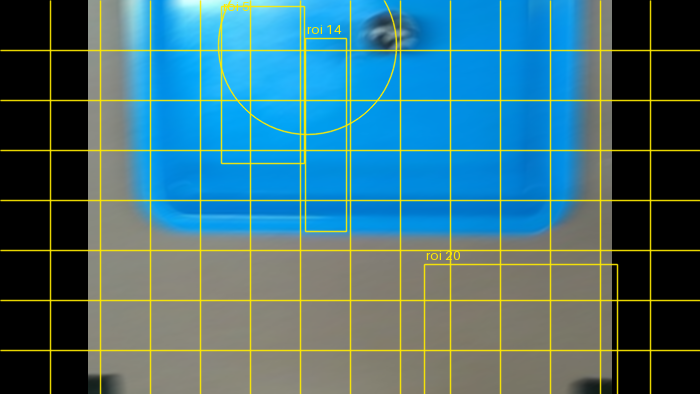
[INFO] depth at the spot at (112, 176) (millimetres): 635
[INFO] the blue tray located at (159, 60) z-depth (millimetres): 599
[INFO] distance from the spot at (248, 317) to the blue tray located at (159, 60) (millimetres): 219
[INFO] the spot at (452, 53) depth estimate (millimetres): 592
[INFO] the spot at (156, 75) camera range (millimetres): 599
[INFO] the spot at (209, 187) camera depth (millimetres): 630
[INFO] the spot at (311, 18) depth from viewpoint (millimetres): 594
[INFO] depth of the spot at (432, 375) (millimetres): 652
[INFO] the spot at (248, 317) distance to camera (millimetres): 653
